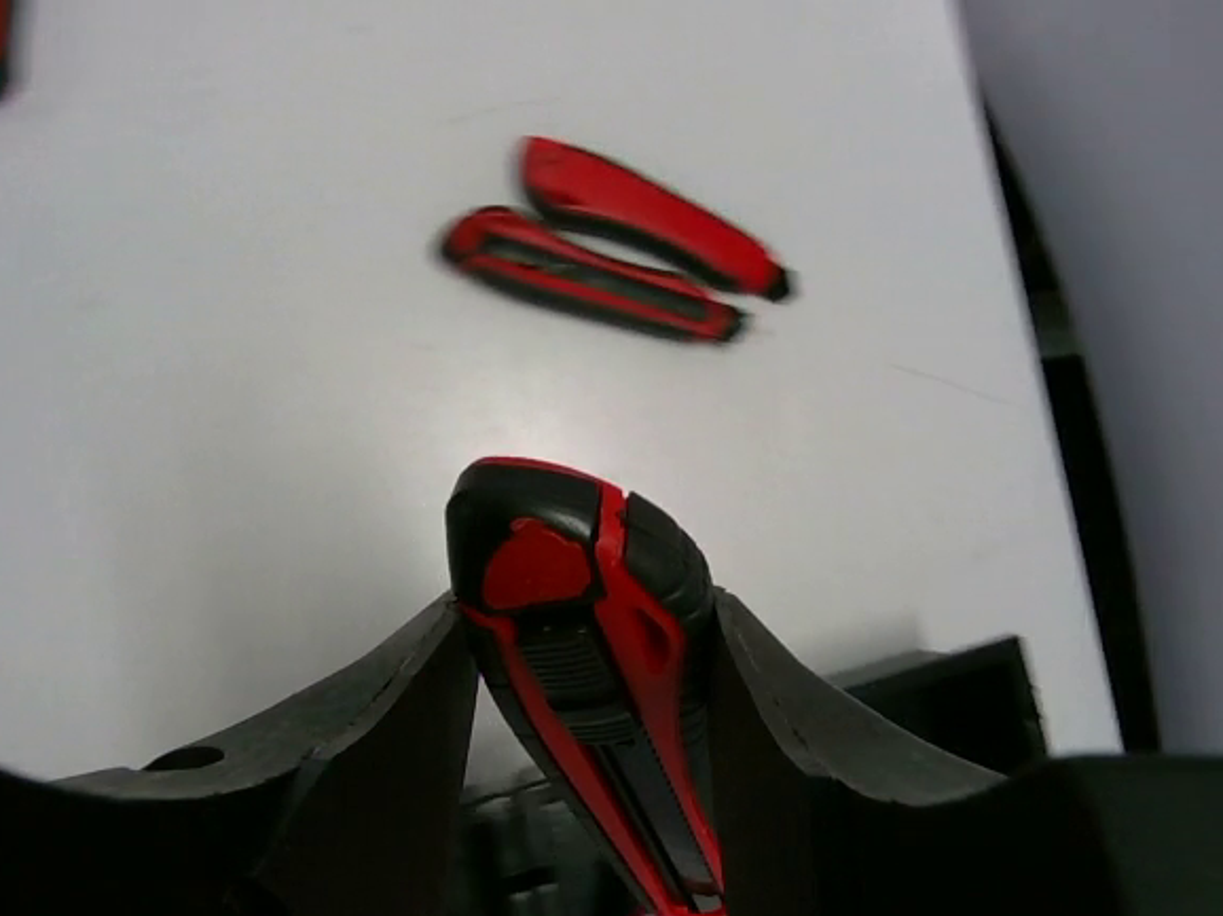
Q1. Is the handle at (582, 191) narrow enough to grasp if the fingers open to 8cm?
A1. yes

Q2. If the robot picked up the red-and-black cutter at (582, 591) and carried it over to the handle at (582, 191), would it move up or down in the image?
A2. up

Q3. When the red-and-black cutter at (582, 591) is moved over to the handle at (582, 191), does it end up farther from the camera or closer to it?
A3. farther

